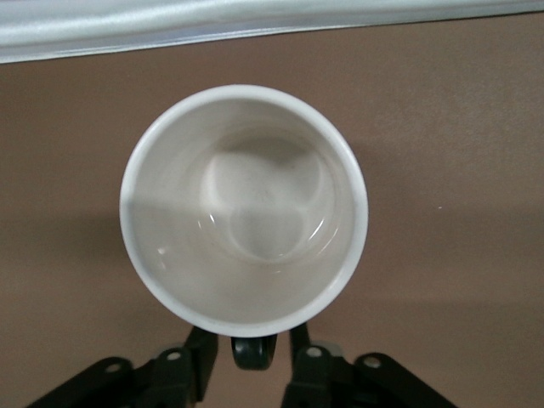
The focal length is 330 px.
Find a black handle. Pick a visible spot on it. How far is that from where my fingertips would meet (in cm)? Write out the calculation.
Where the fingertips would meet: at (252, 325), depth ~ 16.4 cm
Black handle: at (256, 350), depth ~ 13.8 cm
Ahead = object depth - fingertip depth = 13.8 - 16.4 = -2.6 cm
Right of the fingertips ~ 0.3 cm
Down from the fingertips ~ 0.1 cm
Total distance = sqrt(ahead**2 + right**2 + down**2) = sqrt((-2.6)**2 + 0.3**2 + 0.1**2) = 2.6 cm
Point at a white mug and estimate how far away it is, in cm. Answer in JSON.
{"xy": [245, 208], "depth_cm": 20.0}
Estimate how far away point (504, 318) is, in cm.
19.4
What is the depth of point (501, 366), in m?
0.197
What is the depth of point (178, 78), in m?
0.205
